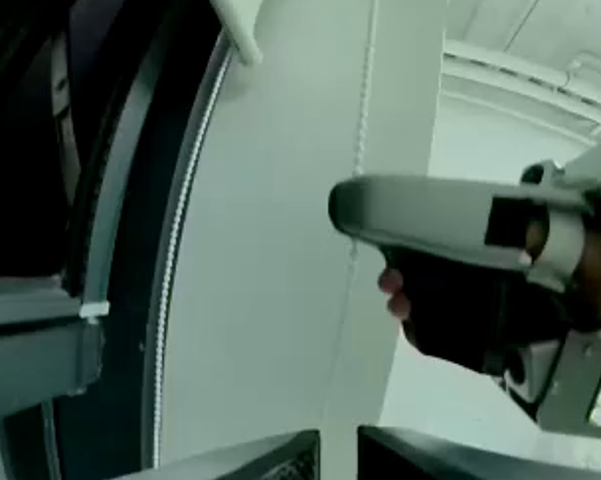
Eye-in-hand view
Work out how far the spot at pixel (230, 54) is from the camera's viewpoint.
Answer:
The spot at pixel (230, 54) appears at a camera distance of 31 cm.
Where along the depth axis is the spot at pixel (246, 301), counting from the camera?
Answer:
The camera is separated from the spot at pixel (246, 301) by 28 cm.
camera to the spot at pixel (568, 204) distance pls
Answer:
From the lens, the spot at pixel (568, 204) is about 9 cm away.
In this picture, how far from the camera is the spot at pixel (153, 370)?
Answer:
Seen from the camera, the spot at pixel (153, 370) lies at a depth of 26 cm.
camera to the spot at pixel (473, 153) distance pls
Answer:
In camera coordinates, the spot at pixel (473, 153) has a depth of 168 cm.
